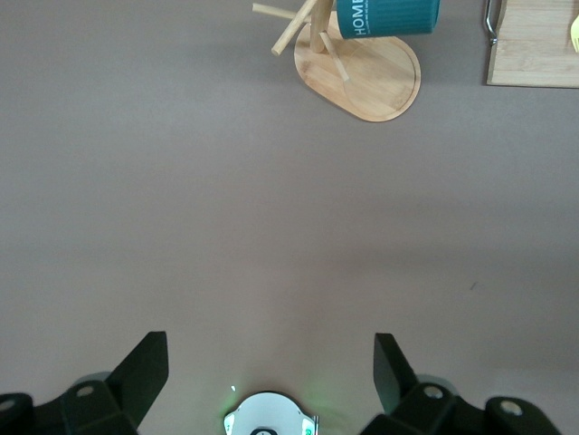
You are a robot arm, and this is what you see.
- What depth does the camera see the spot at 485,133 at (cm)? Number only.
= 60.5
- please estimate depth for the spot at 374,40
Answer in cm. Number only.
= 57.0
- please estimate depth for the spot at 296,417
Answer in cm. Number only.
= 71.0
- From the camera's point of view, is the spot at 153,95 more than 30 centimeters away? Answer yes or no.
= Yes
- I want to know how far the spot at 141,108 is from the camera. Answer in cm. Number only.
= 61.5
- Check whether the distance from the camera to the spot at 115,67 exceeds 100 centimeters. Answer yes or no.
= No
